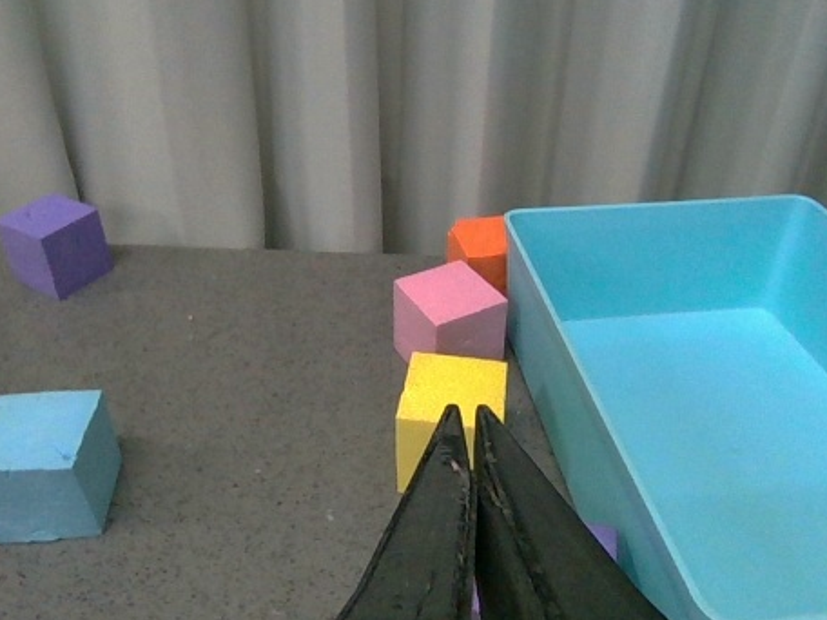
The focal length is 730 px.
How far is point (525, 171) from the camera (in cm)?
68.6
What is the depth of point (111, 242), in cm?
70.8
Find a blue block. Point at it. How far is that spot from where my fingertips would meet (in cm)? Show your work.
Where the fingertips would meet: pixel (446, 424), depth ≈ 10.0 cm
Blue block: pixel (44, 463), depth ≈ 37.4 cm
Forward = object depth − fingertip depth = 37.4 − 10.0 = 27.4 cm
Right of the fingertips ≈ -18.7 cm
Down from the fingertips ≈ 8.2 cm
Straight-line distance = √(forward² + right² + down²) = √(27.4² + (-18.7)² + 8.2²) = 34.2 cm
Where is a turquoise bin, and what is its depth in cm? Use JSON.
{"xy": [748, 385], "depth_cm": 50.9}
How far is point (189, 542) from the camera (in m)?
0.40
